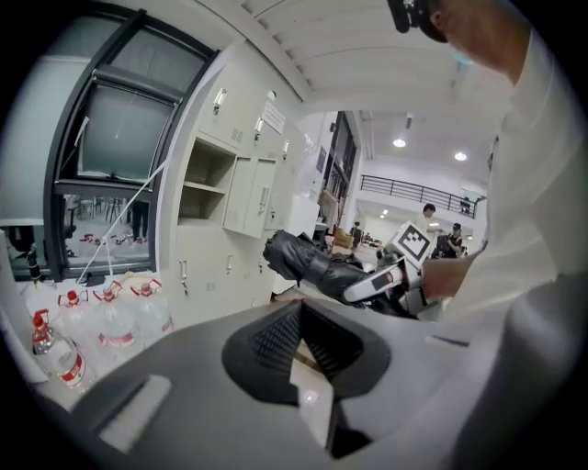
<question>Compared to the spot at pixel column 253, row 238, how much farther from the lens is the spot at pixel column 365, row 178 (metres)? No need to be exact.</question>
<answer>5.1</answer>
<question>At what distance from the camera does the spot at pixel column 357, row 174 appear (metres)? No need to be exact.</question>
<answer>5.5</answer>
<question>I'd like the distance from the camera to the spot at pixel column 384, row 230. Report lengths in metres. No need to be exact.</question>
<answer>5.9</answer>
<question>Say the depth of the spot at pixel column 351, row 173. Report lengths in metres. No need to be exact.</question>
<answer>5.4</answer>
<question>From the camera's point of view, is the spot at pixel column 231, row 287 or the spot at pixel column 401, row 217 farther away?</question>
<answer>spot at pixel column 401, row 217</answer>
